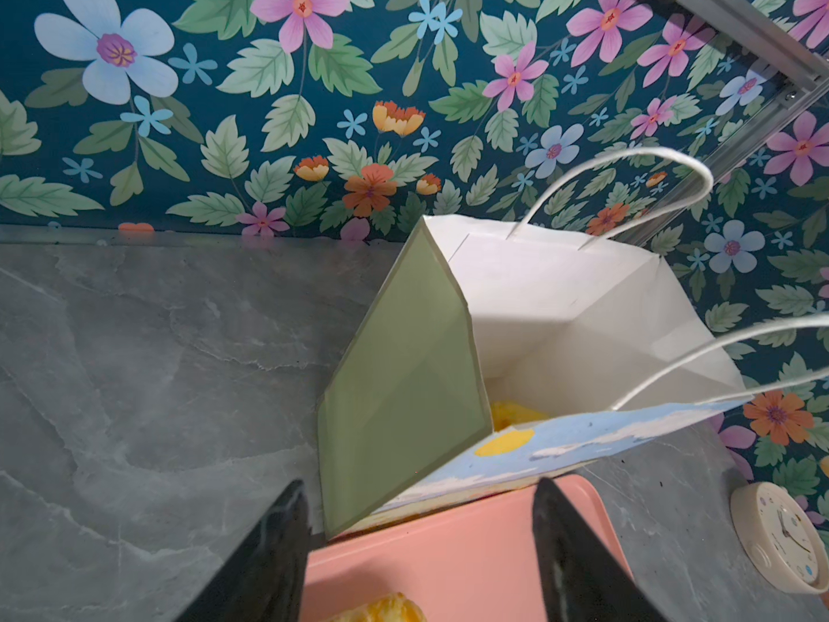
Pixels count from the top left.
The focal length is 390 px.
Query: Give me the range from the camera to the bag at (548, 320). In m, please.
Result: About 0.357 metres
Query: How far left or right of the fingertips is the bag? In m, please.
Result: Right 0.118 metres
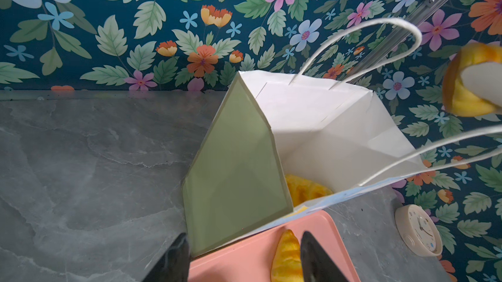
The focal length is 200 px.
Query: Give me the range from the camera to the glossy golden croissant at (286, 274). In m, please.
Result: About 0.320 metres
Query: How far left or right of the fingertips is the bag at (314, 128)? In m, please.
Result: Right 0.112 metres
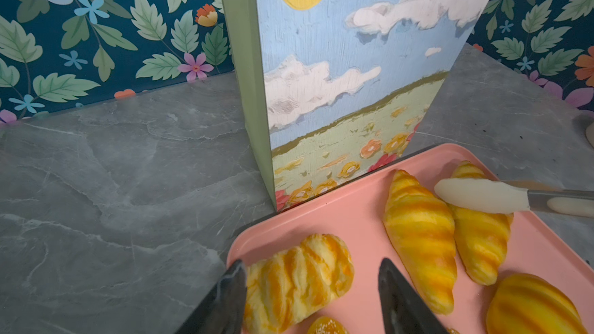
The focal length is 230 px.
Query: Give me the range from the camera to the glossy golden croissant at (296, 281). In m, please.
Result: About 0.205 metres
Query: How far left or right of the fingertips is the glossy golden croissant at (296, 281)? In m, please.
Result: Left 0.014 metres
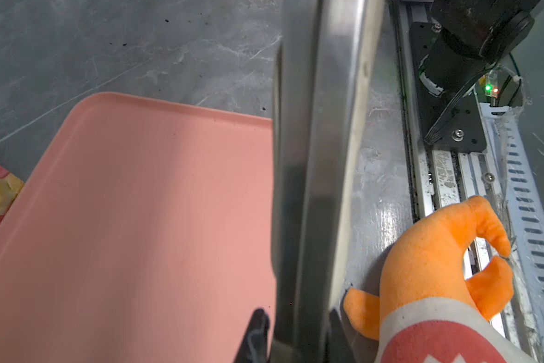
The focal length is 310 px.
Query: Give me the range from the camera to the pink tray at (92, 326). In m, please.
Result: About 0.253 metres
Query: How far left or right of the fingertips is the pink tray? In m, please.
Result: Left 0.165 metres
